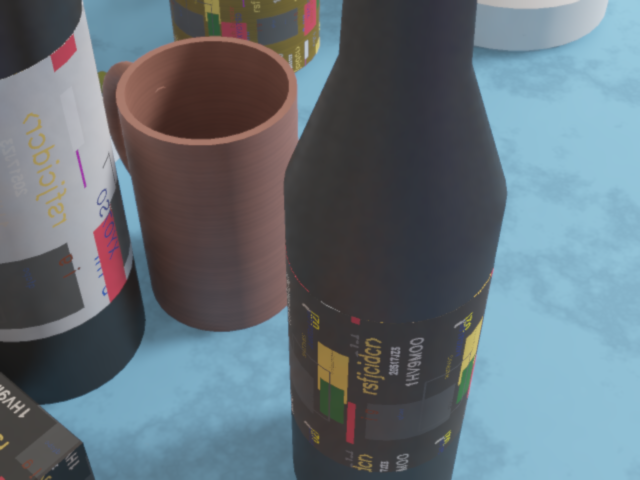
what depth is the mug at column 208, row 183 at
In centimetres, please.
It's roughly 33.3 centimeters from the lens.
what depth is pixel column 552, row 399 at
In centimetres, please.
It's roughly 36.9 centimeters from the lens.
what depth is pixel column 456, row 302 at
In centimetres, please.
It's roughly 24.9 centimeters from the lens.
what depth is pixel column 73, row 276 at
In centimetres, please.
It's roughly 32.7 centimeters from the lens.
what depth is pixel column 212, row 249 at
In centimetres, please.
It's roughly 35.7 centimeters from the lens.
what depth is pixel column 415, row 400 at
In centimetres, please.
It's roughly 27.4 centimeters from the lens.
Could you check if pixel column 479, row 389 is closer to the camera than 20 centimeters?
No
